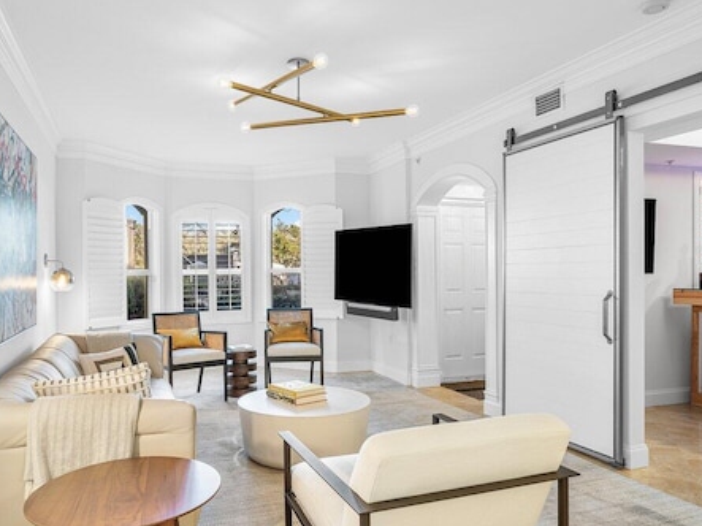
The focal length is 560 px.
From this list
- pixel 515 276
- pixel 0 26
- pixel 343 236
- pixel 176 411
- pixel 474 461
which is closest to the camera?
pixel 474 461

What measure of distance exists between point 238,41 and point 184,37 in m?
0.32

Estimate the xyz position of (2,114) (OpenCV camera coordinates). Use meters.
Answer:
(-2.04, -0.87, 3.15)

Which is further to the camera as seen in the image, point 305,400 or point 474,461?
point 305,400

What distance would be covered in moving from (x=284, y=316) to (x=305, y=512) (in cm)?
407

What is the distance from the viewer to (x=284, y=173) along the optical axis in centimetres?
719

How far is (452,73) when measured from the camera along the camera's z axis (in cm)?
416

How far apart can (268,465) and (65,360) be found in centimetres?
162

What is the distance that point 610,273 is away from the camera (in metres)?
3.72

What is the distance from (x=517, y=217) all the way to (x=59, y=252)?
15.0ft

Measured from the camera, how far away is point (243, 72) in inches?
154

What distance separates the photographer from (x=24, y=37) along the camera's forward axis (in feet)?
10.8

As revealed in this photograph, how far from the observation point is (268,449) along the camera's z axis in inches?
137

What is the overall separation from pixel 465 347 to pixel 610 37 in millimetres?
3903

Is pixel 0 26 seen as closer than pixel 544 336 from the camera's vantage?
Yes

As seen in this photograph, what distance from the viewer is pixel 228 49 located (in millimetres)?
3556

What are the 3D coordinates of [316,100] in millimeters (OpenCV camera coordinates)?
(-298, -1344, 4647)

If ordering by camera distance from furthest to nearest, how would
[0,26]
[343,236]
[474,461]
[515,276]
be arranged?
[343,236] > [515,276] > [0,26] > [474,461]

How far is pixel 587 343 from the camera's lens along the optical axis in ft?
12.8

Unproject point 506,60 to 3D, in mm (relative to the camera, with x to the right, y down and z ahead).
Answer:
(1057, -1384, 3945)

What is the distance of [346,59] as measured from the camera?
12.5ft

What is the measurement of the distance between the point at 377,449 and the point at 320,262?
17.7 feet
